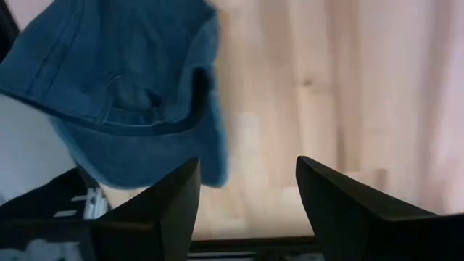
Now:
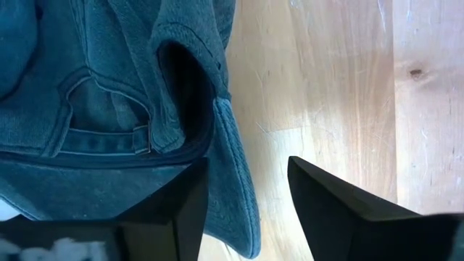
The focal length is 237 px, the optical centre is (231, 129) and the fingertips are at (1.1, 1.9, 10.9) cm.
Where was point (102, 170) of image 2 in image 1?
[128, 136]
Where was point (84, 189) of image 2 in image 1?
[116, 148]
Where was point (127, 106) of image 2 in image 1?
[147, 96]
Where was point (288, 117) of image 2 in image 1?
[243, 104]
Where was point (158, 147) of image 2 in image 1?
[169, 121]
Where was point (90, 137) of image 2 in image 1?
[122, 114]
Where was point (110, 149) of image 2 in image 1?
[134, 122]
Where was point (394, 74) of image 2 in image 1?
[295, 83]
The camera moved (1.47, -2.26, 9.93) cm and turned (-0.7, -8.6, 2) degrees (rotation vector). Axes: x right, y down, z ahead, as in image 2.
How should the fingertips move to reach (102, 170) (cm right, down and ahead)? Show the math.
Match in image 1: (128, 136)
Lens distortion: small
Corrected for the turn = (128, 136) rotated by (0.7, 8.6, -2) degrees = (168, 136)
Parallax in x = 168 - 102 = 66 px
Pixels from centre = 168 - 231 = -63 px
Depth = (focal length · move right - pixels from centre · move ahead) / parallax = (237 · 1.47 - (-63) · 9.93) / 66 = (348.39 - (-625.59)) / 66 = 973.98 / 66 = 14.8 cm
Right of the camera = (x - centre x) · depth / focal length = (102 - 231) · 14.8 / 237 = -8.1 cm
Down from the camera = (y - centre y) · depth / focal length = (170 - 129) · 14.8 / 237 = 2.6 cm
From the fingertips = (right, down, depth) - fingertips = (-8.1, 2.6, 14.8) - (1.1, 1.9, 10.9) = (-9.2, 0.7, 3.9) cm
If I closed now, would that point be between the fingertips? no
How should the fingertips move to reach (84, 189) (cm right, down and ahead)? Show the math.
Match in image 1: (116, 148)
Lens distortion: small
Corrected for the turn = (116, 148) rotated by (0.7, 8.6, -2) degrees = (158, 147)
Parallax in x = 158 - 84 = 74 px
Pixels from centre = 158 - 231 = -73 px
Depth = (focal length · move right - pixels from centre · move ahead) / parallax = (237 · 1.47 - (-73) · 9.93) / 74 = (348.39 - (-724.89)) / 74 = 1073.28 / 74 = 14.5 cm
Right of the camera = (x - centre x) · depth / focal length = (84 - 231) · 14.5 / 237 = -9.0 cm
Down from the camera = (y - centre y) · depth / focal length = (189 - 129) · 14.5 / 237 = 3.7 cm
From the fingertips = (right, down, depth) - fingertips = (-9.0, 3.7, 14.5) - (1.1, 1.9, 10.9) = (-10.1, 1.8, 3.6) cm
If I closed now, would that point be between the fingertips? no
